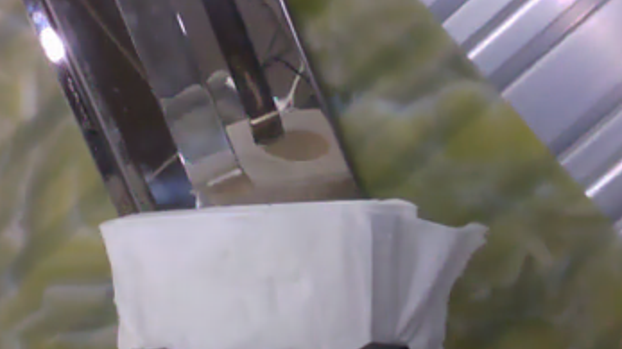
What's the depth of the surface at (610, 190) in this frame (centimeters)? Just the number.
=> 36.3
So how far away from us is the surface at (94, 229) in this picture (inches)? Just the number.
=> 14.1
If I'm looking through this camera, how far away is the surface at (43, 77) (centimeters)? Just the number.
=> 34.9
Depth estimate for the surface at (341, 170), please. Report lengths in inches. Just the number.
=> 13.8
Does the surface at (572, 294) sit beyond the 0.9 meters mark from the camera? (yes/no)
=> no
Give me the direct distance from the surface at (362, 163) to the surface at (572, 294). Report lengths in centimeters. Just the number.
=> 11.0
